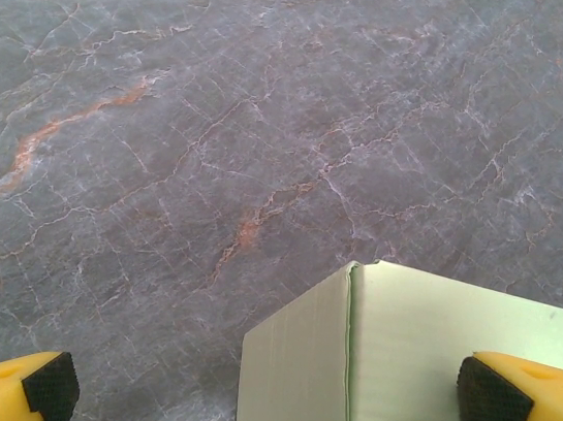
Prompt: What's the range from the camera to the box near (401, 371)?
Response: Approx. 3.6 in.

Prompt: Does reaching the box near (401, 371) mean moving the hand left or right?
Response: Right.

